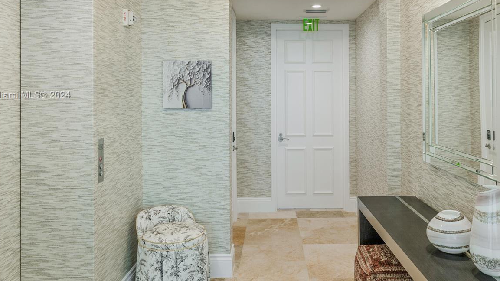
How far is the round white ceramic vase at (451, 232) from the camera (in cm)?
177.6
